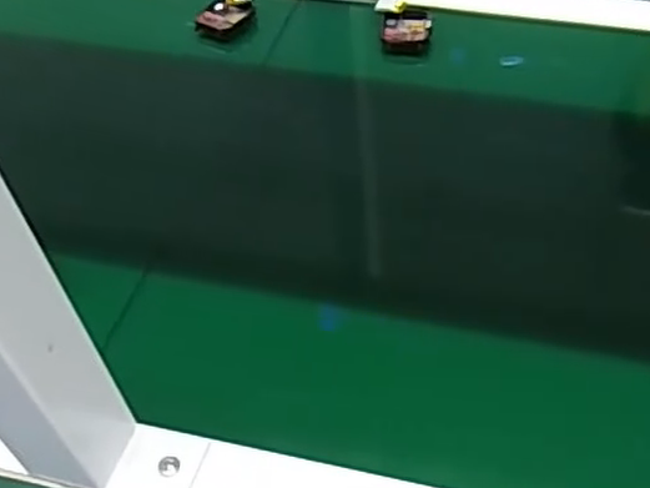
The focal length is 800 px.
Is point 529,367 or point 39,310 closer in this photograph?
point 39,310

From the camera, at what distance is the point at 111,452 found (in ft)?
1.303

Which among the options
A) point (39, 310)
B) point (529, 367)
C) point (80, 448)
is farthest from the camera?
point (529, 367)

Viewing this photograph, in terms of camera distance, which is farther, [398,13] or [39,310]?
[398,13]

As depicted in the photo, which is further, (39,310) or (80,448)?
(80,448)

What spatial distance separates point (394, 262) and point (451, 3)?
1.281ft

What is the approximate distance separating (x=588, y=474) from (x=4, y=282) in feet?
1.143

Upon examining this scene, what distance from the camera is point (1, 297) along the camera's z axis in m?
0.301

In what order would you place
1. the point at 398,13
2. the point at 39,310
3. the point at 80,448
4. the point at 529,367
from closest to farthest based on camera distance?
the point at 39,310
the point at 80,448
the point at 529,367
the point at 398,13

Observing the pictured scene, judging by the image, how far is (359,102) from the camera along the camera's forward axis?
0.761 metres

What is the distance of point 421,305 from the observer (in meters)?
0.961

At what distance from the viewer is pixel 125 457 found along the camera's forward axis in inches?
15.99

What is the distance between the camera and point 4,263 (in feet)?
0.981

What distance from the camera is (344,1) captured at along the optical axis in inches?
26.26

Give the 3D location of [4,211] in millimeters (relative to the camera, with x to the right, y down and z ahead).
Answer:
(-112, -11, 294)

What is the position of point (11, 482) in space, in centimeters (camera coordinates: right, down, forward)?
(-14.9, 11.4, 39.7)

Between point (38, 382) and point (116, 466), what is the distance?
0.298 feet

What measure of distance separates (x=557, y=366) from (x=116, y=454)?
26.5cm

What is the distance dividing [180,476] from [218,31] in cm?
37.6

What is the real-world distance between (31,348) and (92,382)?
0.052 m

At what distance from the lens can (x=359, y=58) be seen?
0.699 m

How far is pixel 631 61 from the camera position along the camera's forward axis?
1.992 feet

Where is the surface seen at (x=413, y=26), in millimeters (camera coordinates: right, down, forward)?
(69, -167, 616)
